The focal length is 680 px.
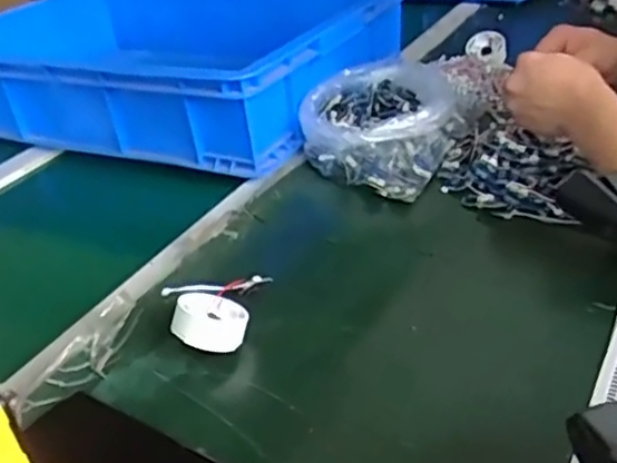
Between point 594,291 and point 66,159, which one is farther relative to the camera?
point 66,159

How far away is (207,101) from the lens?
0.72m

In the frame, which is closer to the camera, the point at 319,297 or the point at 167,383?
the point at 167,383

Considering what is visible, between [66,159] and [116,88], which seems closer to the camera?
[116,88]

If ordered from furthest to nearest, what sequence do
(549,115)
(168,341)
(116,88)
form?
(116,88)
(549,115)
(168,341)

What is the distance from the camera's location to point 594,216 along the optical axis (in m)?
0.54

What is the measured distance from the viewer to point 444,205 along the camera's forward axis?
0.69 metres

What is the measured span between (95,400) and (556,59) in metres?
0.51

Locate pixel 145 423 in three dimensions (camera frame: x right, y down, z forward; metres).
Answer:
(-0.110, 0.130, 0.451)

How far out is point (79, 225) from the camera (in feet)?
3.02

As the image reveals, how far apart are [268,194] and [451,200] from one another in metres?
0.19

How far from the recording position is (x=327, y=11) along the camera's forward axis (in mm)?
1060

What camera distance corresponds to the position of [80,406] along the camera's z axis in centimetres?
47.0

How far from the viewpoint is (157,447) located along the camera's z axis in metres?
0.43

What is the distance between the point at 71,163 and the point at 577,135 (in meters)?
0.62

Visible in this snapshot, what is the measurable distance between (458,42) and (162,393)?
2.968 ft

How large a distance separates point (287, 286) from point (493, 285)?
0.571 feet

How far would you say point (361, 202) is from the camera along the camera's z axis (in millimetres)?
709

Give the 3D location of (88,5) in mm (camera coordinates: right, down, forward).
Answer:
(-384, -394, 1214)

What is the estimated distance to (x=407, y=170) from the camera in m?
0.71

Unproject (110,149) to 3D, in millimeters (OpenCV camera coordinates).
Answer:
(-240, -98, 832)

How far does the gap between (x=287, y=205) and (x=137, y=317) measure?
21.4 centimetres

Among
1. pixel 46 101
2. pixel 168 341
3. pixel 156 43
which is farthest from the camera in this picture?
pixel 156 43
